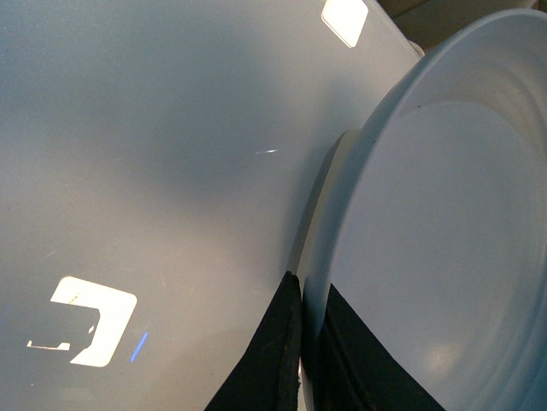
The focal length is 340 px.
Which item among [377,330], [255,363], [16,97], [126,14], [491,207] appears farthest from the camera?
[126,14]

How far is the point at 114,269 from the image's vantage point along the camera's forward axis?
0.999 ft

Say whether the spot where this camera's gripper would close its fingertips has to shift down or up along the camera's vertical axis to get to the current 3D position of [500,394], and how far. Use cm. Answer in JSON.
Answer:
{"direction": "down", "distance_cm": 7.4}

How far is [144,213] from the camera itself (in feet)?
1.045

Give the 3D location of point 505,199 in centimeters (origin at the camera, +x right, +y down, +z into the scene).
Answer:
(11.5, -0.6, 16.7)

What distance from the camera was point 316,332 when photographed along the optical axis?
0.081 meters

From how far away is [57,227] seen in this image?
28.0cm

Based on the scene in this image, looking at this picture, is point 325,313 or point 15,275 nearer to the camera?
point 325,313

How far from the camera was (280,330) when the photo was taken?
0.075 meters

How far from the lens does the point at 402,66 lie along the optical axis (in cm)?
52.9

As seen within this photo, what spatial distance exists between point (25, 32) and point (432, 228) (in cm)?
32.4

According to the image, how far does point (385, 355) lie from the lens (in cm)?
6.9

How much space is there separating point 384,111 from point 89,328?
1.003 feet

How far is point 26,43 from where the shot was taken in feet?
0.875

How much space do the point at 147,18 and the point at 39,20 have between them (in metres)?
0.088

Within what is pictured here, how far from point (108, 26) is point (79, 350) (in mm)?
284

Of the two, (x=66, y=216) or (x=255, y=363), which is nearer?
(x=255, y=363)

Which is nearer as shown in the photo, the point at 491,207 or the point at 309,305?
the point at 309,305

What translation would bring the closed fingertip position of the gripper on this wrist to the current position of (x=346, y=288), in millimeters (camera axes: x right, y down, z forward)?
(17, 6, 18)

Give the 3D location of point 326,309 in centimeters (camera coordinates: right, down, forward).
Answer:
(1.3, 2.4, 8.2)

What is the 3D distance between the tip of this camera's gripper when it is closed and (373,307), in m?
0.043

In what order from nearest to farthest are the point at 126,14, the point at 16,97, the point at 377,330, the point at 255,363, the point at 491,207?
the point at 255,363 → the point at 377,330 → the point at 491,207 → the point at 16,97 → the point at 126,14

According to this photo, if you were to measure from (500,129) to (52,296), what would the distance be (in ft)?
1.080

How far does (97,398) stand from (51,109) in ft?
0.820

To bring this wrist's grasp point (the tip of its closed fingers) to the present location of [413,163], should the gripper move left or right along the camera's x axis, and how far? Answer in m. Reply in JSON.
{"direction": "right", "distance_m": 0.045}

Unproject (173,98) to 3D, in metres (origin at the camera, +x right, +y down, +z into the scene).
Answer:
(-0.097, -0.109, 0.333)

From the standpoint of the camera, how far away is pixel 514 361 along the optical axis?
0.588 feet
